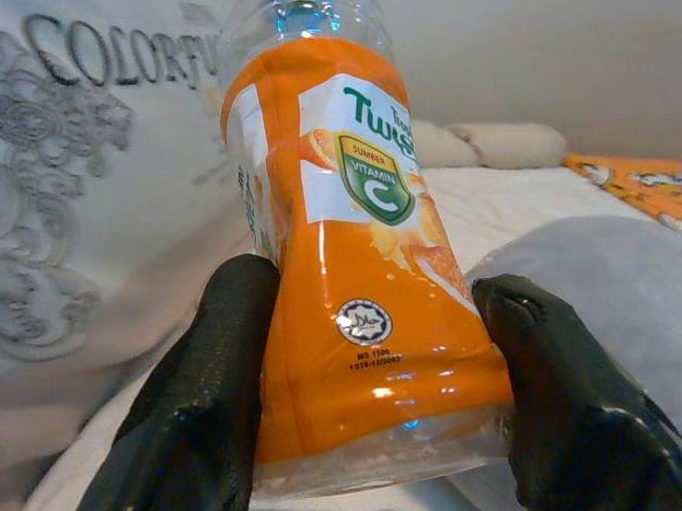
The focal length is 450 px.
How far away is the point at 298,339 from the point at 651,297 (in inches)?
11.47

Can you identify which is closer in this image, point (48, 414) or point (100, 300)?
point (48, 414)

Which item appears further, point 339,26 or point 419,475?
point 339,26

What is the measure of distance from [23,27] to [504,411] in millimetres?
415

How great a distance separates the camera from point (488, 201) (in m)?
0.875

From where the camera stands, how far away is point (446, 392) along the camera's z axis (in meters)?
0.068

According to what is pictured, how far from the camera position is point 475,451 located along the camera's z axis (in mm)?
75

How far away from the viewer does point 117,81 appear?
42.6 cm

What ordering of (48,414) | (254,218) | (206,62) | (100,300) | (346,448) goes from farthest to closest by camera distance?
(206,62)
(100,300)
(48,414)
(254,218)
(346,448)

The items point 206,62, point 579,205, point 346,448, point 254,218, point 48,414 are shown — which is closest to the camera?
point 346,448

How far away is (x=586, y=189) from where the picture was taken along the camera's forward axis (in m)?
0.945

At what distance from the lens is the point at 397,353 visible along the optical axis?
0.069 meters

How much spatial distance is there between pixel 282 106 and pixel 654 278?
30.4 cm

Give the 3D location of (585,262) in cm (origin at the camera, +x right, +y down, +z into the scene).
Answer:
(17.4, 0.5, 31.8)

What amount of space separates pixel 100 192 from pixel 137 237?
0.190ft

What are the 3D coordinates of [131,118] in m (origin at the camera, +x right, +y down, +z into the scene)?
(-0.206, -0.134, 0.439)

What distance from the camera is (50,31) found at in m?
0.356

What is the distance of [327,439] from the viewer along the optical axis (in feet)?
0.211

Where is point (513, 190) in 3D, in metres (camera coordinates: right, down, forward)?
(0.359, -0.134, 0.932)

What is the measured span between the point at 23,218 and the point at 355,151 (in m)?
0.305

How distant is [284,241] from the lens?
90mm

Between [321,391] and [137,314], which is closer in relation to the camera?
[321,391]
